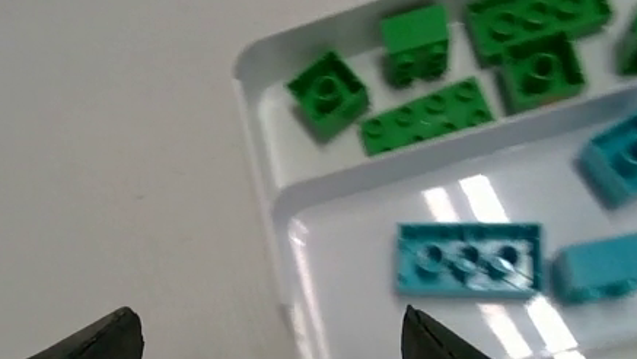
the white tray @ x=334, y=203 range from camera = 29.9 centimeters
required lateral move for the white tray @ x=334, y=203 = right
